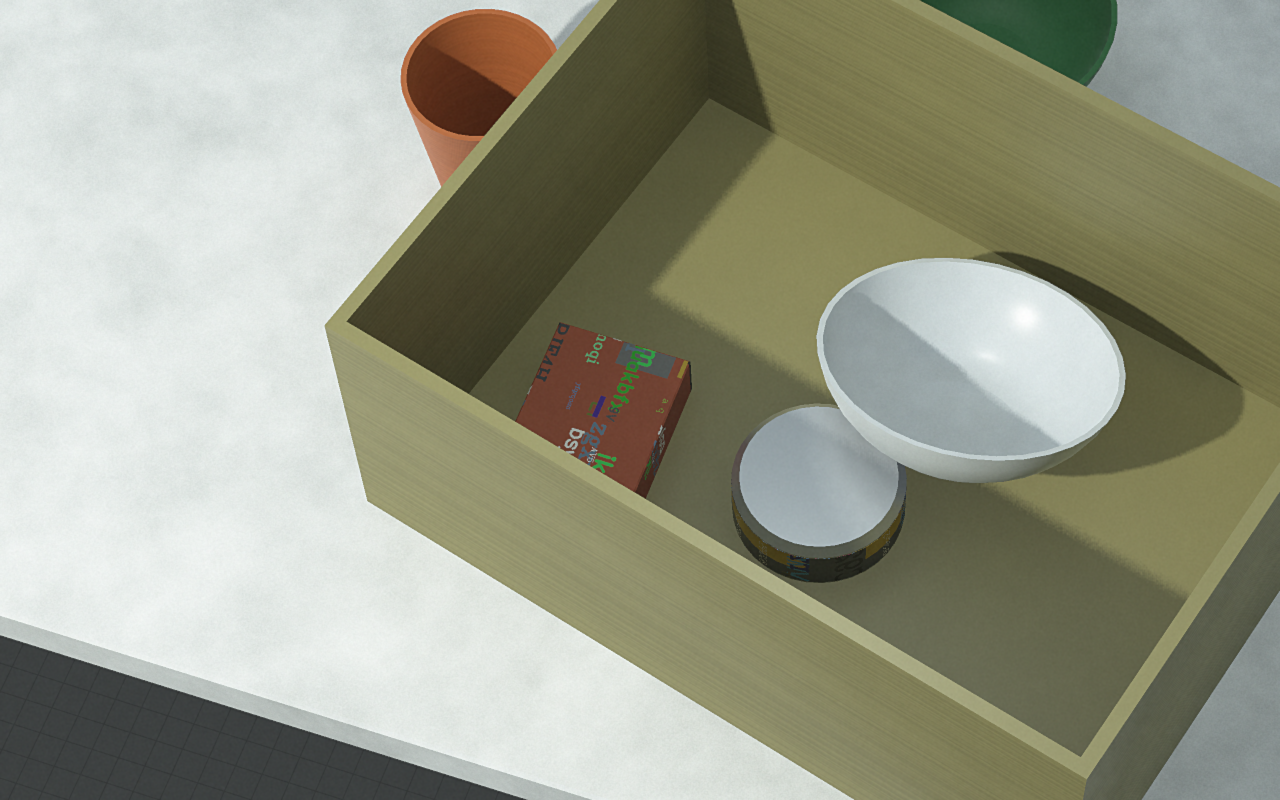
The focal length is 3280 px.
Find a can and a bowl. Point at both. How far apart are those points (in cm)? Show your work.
Can: at (816, 496), depth ≈ 158.1 cm
Bowl: at (969, 368), depth ≈ 163.7 cm
Offset in the image plane ≈ 10.1 cm
Depth offset = 163.7 - 158.1 = 5.6 cm
Total distance = sqrt(offset in the image plane^2 + depth offset^2) = sqrt(10.1^2 + 5.6^2) = 11.5 cm
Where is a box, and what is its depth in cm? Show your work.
Position in the image: (608, 403)
Edges: (537, 374), (673, 432)
Size in pixels = sqrt((673 - 537)^2 + (432 - 374)^2) = 148 px
True size ≈ 7.4 cm
Distance from the camera = focal length * true size / size in pixels = 3280 * 7.4 / 148 = 164.0 cm
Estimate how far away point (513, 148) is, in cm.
155.2
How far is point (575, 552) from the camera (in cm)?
151.5
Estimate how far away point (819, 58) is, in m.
1.64
